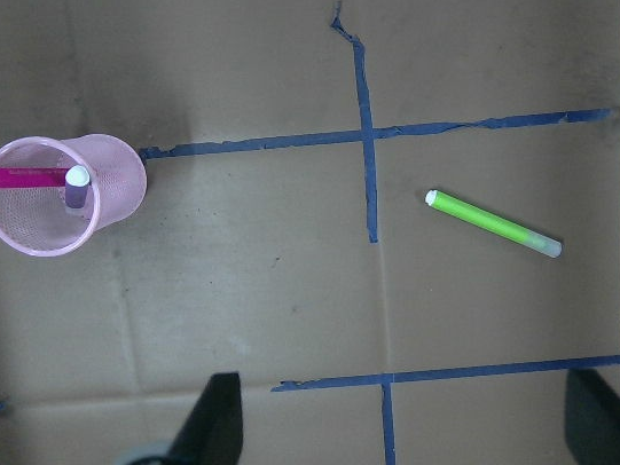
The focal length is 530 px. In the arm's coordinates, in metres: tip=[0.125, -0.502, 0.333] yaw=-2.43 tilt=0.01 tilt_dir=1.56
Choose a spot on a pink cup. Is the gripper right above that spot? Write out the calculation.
Pink cup: pixel (31, 219)
Spot straight below the gripper: (378, 215)
Gap right in the picture: about -0.281 m
Gap up in the picture: about 0.011 m
Picture right, in the arm's axes = (cos(yaw), sin(yaw)) = (cos(-2.43), sin(-2.43)) = (-0.757, -0.653)
Picture up, in the arm's axes = (-sin(yaw), cos(yaw)) = (0.653, -0.757)
Move = gap right * picture right + gap up * picture up = -0.281 * (-0.757, -0.653) + 0.011 * (0.653, -0.757) = (0.220, 0.175) m
Target = tip + move = (0.125, -0.502) + (0.220, 0.175) = (0.345, -0.327) m
Length of the move = sqrt(0.220^2 + 0.175^2) = 0.281 m
Lined up (within 0.02 m)? 0.281 >= 0.02, so no
